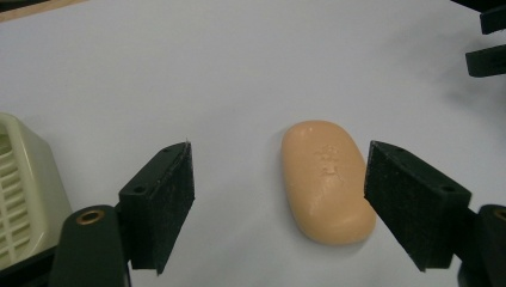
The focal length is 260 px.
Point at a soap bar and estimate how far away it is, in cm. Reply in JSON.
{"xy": [325, 179], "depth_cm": 16.5}
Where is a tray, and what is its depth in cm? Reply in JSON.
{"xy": [26, 193], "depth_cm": 14.5}
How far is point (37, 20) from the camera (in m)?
0.299
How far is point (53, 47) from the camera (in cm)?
27.2
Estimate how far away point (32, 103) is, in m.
0.225
